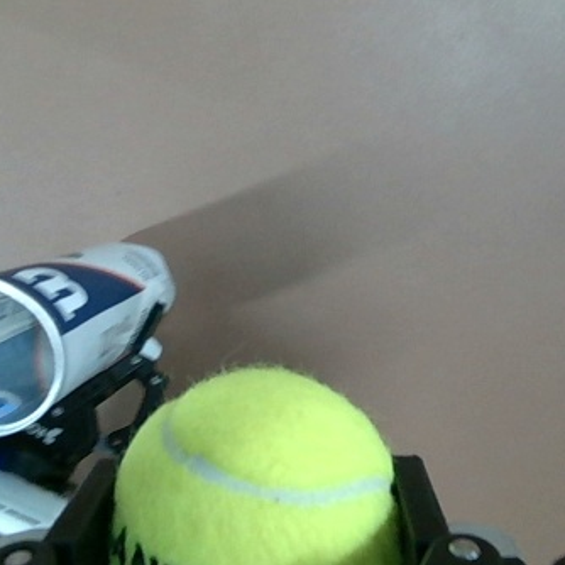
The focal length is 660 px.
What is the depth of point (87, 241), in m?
0.504
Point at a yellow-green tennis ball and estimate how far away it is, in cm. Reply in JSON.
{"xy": [254, 513], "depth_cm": 11.4}
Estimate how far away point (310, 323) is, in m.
0.507
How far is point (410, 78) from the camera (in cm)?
47.7
